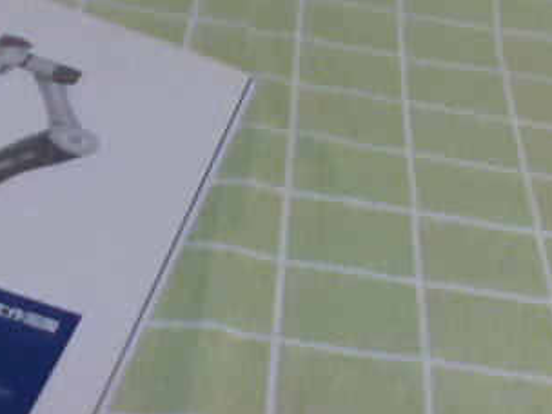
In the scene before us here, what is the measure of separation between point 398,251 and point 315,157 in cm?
5.9

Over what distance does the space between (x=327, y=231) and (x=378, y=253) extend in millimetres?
20

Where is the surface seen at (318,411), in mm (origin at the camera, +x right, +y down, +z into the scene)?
(12, 60, 315)

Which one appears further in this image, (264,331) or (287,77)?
(287,77)

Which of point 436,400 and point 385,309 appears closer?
point 436,400

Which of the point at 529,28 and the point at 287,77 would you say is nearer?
the point at 287,77

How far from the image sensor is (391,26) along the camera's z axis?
52.0 centimetres

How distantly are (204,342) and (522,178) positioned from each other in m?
0.17

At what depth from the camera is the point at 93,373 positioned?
0.31 meters

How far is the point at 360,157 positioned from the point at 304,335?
0.11 m

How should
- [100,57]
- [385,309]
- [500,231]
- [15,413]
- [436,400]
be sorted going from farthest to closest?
[100,57] → [500,231] → [385,309] → [436,400] → [15,413]

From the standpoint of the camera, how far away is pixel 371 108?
0.46 m

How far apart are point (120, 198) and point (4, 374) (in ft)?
0.30

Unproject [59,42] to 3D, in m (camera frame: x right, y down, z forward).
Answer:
(-0.086, -0.065, 0.444)

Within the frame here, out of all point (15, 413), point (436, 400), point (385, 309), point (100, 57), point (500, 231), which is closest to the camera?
point (15, 413)

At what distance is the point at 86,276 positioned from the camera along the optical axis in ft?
1.11

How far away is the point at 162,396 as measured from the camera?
0.31 meters

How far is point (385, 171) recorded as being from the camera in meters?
0.42

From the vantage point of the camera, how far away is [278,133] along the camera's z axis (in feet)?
1.41

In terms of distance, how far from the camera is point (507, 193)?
42.5cm

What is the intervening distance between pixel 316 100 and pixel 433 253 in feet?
0.33

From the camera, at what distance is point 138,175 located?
0.39 meters

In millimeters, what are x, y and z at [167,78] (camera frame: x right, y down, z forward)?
(-43, -51, 442)
